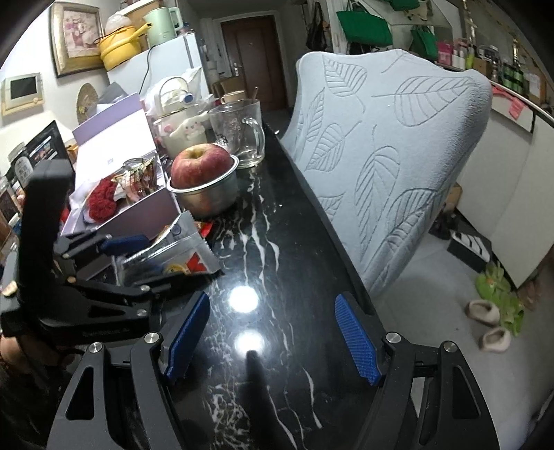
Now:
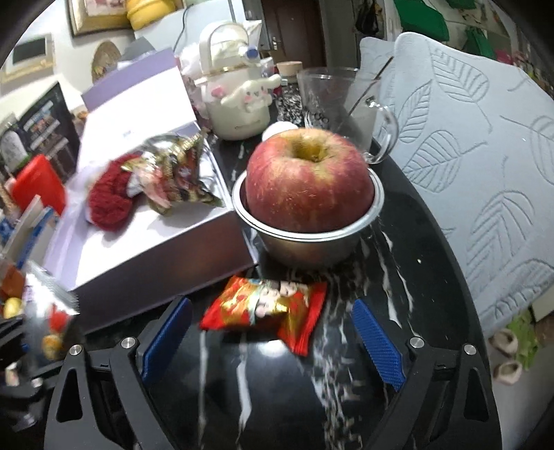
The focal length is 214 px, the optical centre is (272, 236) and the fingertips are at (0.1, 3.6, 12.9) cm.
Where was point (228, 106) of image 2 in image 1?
[174, 138]
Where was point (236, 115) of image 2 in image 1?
[181, 143]
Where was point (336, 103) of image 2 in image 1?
[231, 126]
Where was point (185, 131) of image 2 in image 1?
[148, 156]
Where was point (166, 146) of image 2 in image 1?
[136, 165]
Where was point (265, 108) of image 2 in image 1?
[201, 135]
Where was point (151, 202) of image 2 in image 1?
[128, 199]
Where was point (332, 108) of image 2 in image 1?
[230, 130]
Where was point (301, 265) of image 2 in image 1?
[201, 213]
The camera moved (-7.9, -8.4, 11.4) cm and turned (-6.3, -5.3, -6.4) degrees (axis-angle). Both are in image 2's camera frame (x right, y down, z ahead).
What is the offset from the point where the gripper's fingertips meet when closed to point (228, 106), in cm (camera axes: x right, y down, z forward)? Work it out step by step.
Match in image 1: (174, 138)
Lens distortion: too large to triangulate
Depth by eye ~ 23.3 cm
Right of the camera ~ -5.7 cm
Down from the camera ~ -16.7 cm
From the fingertips = (right, down, depth) - fingertips = (-5.7, -16.7, 23.3) - (0.1, 3.6, 12.9) = (-5.8, -20.3, 10.4) cm
Between the fingers? no
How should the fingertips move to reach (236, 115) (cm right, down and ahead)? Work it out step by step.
Match in image 1: (181, 143)
Lens distortion: too large to triangulate
Depth by eye ~ 25.8 cm
Right of the camera ~ -5.0 cm
Down from the camera ~ -16.8 cm
From the fingertips = (right, down, depth) - fingertips = (-5.0, -16.8, 25.8) - (0.1, 3.6, 12.9) = (-5.1, -20.4, 12.9) cm
Between the fingers? no
